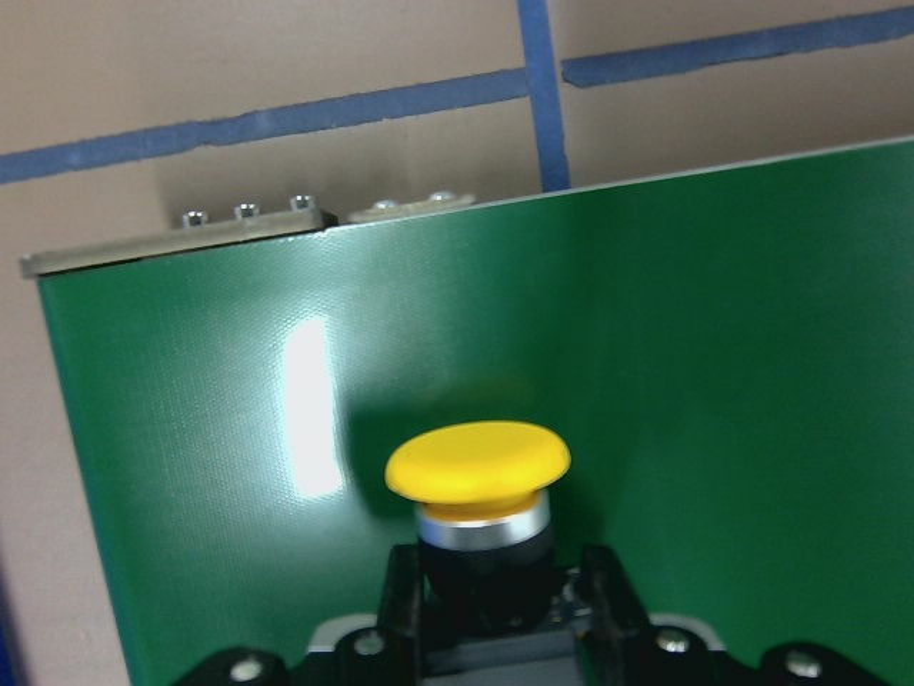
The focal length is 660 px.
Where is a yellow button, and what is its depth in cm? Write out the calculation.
Position in the image: (474, 468)
Edges: (387, 481), (568, 455)
Size in pixels = √((568 - 387)² + (481 - 455)²) = 183 px
Actual size ≈ 4.2 cm
Distance = focal length × actual size / size in pixels = 660 × 4.2 / 183 = 15.1 cm
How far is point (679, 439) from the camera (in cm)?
17.3
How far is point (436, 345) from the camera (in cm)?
17.1
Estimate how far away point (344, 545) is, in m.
0.18
